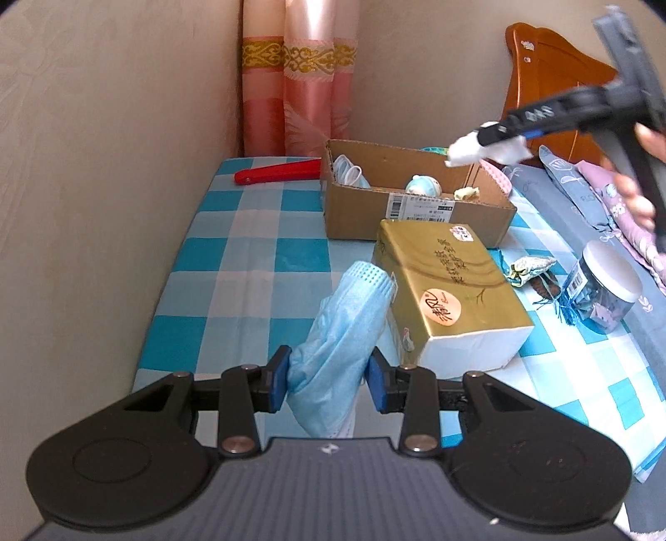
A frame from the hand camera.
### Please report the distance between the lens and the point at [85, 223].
about 144 mm

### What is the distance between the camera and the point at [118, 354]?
about 185 mm

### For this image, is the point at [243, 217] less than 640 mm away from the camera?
yep

